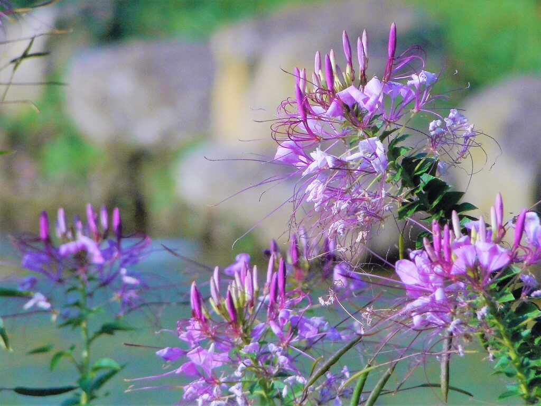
How far is the purple flower cluster seen at (358, 136) from me, looking through this camera? Answer in cm.
The purple flower cluster seen at (358, 136) sits about 66.5cm away.

Can you estimate how wide the purple flower cluster seen at (358, 136) actually is? Answer in cm.
Close to 13.9cm.

Is the flower bud seen at (390, 52) or the green leaf seen at (43, 390) the nearer one?
That would be the flower bud.

